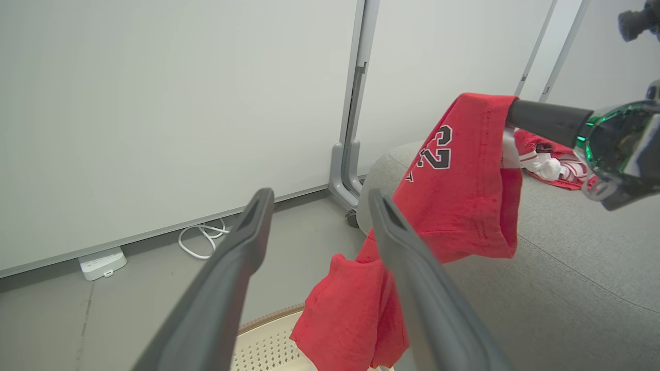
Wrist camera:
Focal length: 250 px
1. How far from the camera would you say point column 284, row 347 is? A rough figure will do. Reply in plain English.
It's roughly 18 inches from the lens.
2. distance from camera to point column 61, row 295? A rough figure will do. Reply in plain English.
That's 22 inches.
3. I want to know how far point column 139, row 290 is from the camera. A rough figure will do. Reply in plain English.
Estimated at 23 inches.
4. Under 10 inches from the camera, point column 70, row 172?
no
